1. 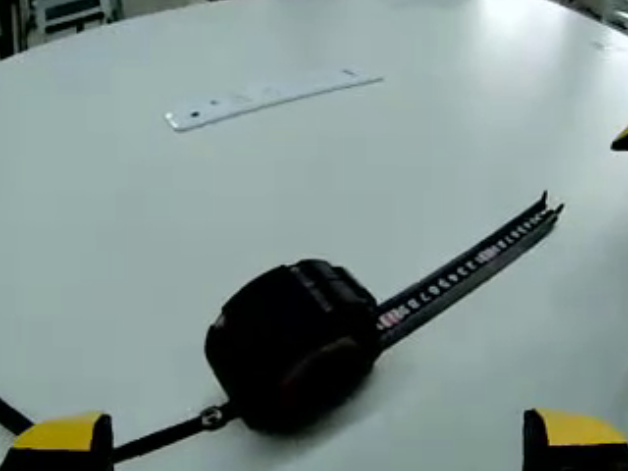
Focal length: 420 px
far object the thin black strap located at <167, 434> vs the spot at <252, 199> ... the spot at <252, 199>
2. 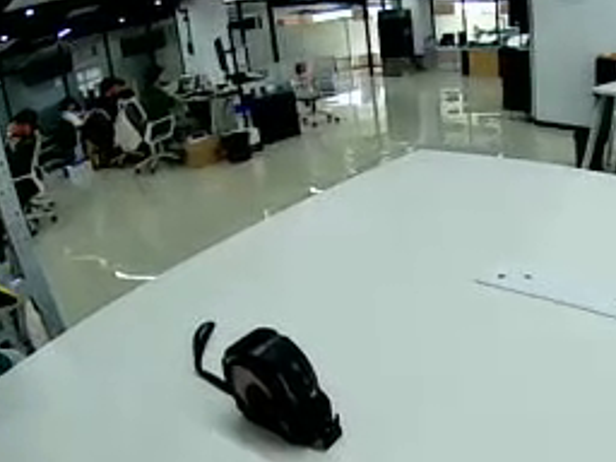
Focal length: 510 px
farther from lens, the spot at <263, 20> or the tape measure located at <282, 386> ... the spot at <263, 20>
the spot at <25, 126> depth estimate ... 181.6 in
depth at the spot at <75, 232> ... 166.4 in
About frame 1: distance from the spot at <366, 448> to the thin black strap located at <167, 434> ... 4.3 in
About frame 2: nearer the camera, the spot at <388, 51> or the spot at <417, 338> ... the spot at <417, 338>
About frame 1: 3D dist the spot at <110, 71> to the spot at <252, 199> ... 15.9 in
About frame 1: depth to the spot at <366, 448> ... 8.1 in
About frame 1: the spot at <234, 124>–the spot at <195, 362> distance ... 11.0 in
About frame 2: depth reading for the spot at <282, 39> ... 245.0 in
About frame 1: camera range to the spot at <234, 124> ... 17.3 in
